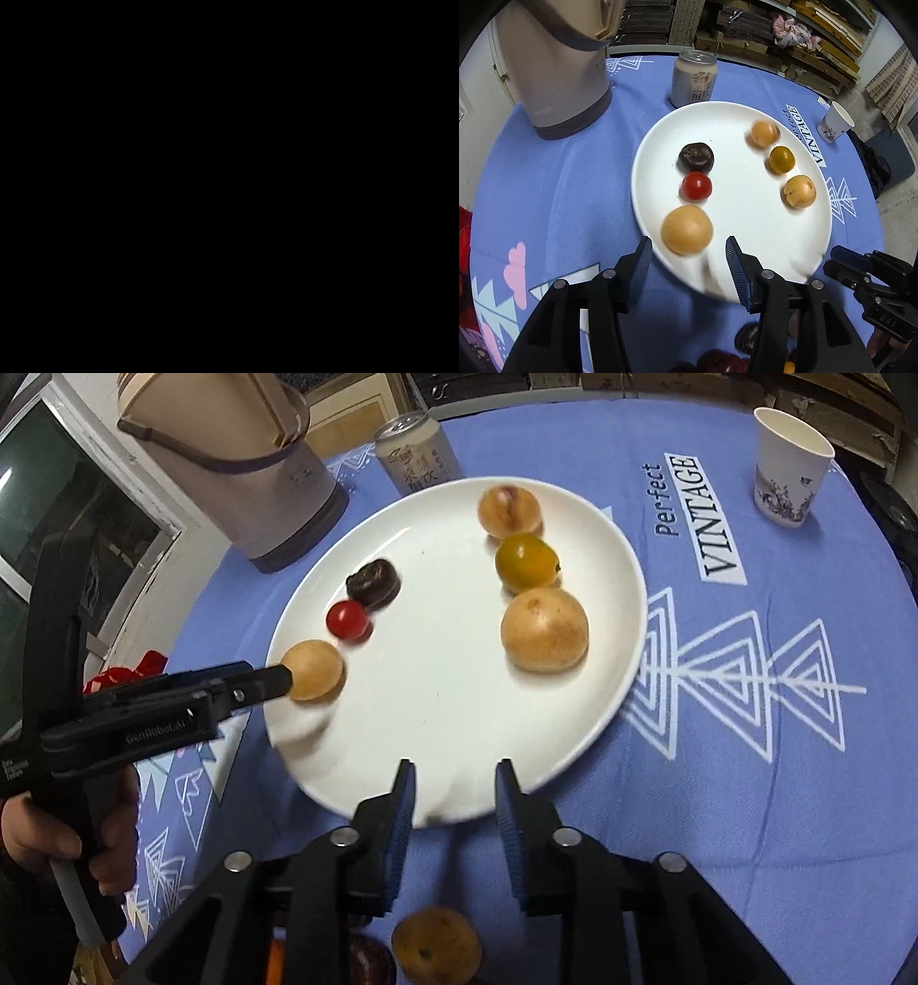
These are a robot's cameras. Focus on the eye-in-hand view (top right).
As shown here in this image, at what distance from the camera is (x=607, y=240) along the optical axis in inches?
6.49

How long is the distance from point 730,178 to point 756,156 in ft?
0.193

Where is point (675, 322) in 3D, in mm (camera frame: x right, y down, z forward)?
(-13, 126, 142)

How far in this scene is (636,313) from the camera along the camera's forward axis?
0.459 ft

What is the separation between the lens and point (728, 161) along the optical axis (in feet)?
0.722

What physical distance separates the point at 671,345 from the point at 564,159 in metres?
0.259

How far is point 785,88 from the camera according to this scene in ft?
1.201

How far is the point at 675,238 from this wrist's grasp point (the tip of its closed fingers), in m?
0.018

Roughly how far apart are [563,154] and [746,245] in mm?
265

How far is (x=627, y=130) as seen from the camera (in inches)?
8.87

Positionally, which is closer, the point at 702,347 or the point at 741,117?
the point at 702,347

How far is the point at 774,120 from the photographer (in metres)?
0.234

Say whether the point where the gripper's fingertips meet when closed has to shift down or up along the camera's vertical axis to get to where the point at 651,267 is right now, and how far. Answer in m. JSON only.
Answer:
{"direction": "down", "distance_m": 0.036}

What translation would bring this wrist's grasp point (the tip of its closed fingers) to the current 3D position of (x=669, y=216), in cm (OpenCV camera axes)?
(-1.7, -1.7, 2.1)

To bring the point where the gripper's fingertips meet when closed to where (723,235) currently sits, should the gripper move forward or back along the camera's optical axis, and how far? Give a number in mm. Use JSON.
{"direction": "forward", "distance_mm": 50}

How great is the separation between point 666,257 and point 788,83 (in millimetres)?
555

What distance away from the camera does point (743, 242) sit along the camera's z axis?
18.0 cm

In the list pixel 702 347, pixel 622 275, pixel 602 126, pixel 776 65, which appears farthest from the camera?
pixel 776 65

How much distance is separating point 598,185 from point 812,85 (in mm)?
1503

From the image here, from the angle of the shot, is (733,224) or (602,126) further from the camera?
(602,126)

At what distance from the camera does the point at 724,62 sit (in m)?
0.359

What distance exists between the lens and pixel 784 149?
202mm

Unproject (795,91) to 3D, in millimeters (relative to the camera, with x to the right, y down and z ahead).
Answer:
(304, -295, 372)

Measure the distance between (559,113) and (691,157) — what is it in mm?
193

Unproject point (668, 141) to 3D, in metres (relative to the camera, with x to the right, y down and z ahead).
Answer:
(-0.025, -0.065, 0.204)

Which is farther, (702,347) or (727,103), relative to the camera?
(727,103)

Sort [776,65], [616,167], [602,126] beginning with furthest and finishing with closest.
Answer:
[776,65] > [602,126] > [616,167]
